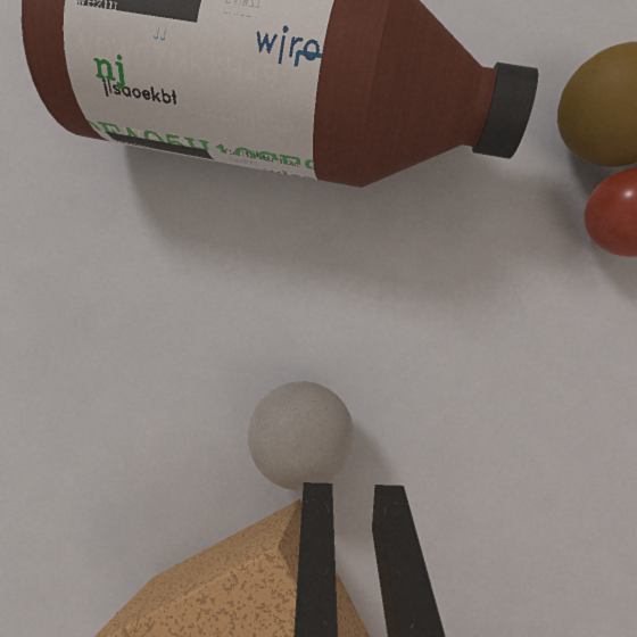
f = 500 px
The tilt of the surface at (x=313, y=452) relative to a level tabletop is 22°.
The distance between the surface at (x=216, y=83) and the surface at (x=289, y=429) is 11 cm.
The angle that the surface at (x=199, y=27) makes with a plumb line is 77°.
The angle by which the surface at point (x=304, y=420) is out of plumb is 66°.
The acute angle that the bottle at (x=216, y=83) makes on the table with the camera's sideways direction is 13°.
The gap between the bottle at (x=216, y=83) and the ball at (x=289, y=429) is 8 cm.
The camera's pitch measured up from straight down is 7°.
